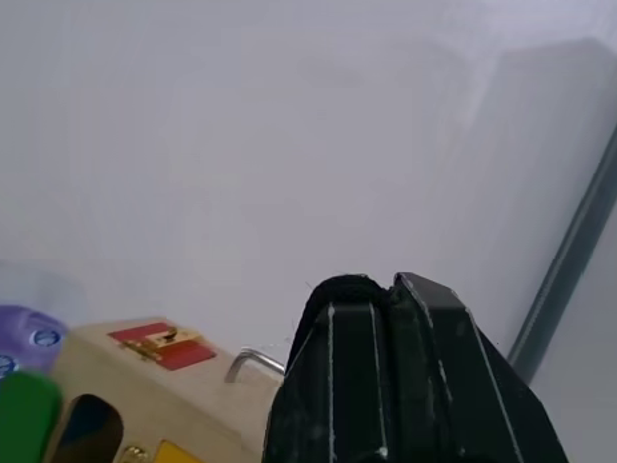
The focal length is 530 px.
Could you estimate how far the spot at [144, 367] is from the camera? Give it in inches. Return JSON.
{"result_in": 13.4}
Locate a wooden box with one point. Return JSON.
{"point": [145, 450]}
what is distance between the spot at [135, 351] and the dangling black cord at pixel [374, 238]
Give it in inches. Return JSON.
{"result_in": null}
